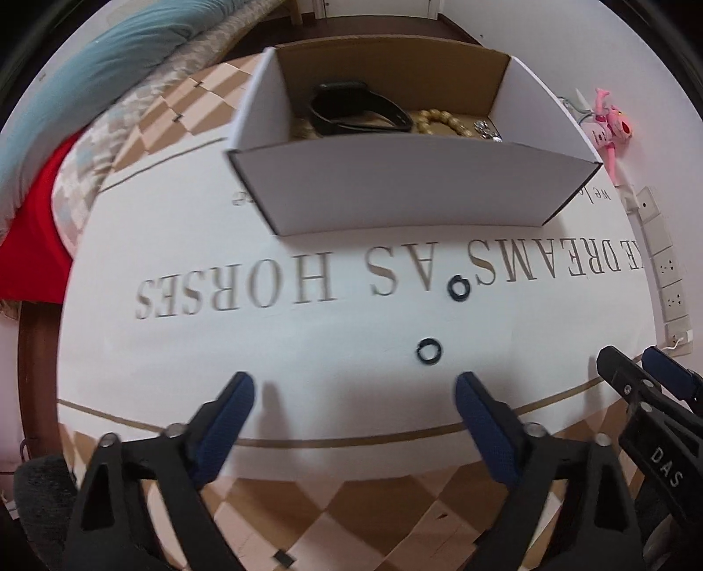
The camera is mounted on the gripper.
Input: Range to pixel column 242, row 121?
A: 0.090 metres
B: 0.028 metres
C: 0.162 metres
D: 0.050 metres
Output: A
Input: Range to pixel column 176, row 414?
A: 0.126 metres
B: 0.058 metres
Output: A
Input: Range to pixel column 320, row 372?
A: 0.524 metres
B: 0.066 metres
C: 0.262 metres
D: 0.131 metres
Output: D
